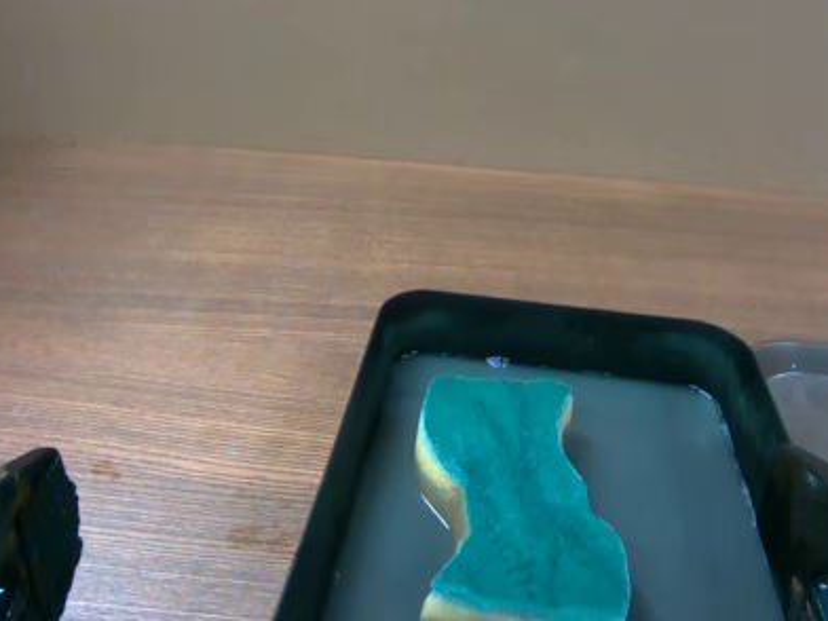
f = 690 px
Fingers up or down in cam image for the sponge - Down
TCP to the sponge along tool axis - 9.2 centimeters
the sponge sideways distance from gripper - Right: 4.1 centimeters
